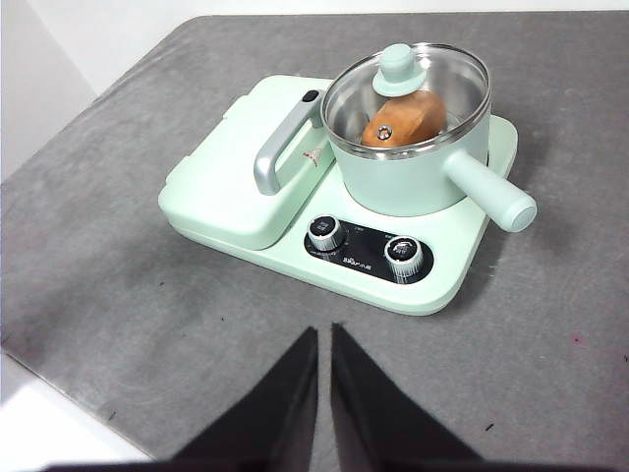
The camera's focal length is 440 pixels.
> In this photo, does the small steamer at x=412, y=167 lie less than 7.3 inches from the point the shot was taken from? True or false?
false
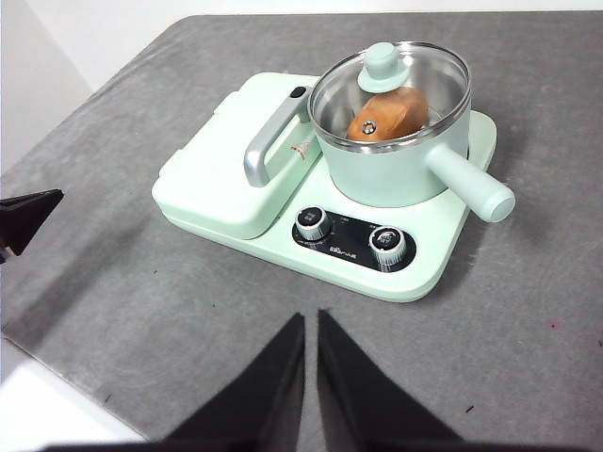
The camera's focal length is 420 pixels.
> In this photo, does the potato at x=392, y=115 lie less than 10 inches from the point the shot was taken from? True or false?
false
